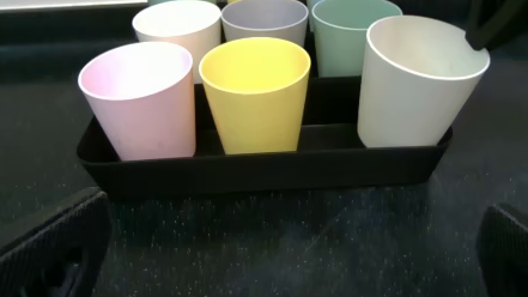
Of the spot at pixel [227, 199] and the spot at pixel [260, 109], the spot at pixel [260, 109] is higher.
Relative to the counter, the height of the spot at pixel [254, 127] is 5.6 centimeters.
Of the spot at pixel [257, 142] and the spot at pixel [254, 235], the spot at pixel [257, 142] is higher.
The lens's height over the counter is 22.1 centimeters.
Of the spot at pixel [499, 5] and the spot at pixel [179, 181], the spot at pixel [179, 181] is lower.
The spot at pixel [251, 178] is 1.9 centimeters above the counter.
